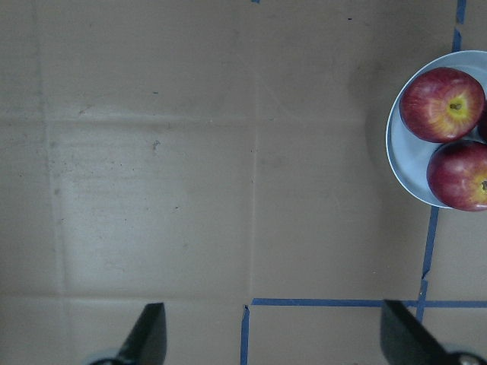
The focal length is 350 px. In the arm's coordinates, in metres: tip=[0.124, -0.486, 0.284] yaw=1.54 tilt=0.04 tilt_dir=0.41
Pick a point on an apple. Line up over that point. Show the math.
Apple: at (442, 104)
Going straight down, the gripper lands at: (252, 198)
Error right in the picture ≈ 0.189 m
Error up in the picture ≈ 0.106 m
Picture right, in the arm's axes = (cos(yaw), sin(yaw)) = (cos(1.54), sin(1.54)) = (0.031, 1.000)
Picture up, in the arm's axes = (-sin(yaw), cos(yaw)) = (-1.000, 0.031)
Move = error right · picture right + error up · picture up = 0.189 · (0.031, 1.000) + 0.106 · (-1.000, 0.031) = (-0.100, 0.192) m
Goal = tip + move = (0.124, -0.486) + (-0.100, 0.192) = (0.024, -0.294) m
Distance to move = √((-0.100)² + 0.192²) = 0.216 m
Already lined up (within 0.02 m)? 0.216 ≥ 0.02, so no
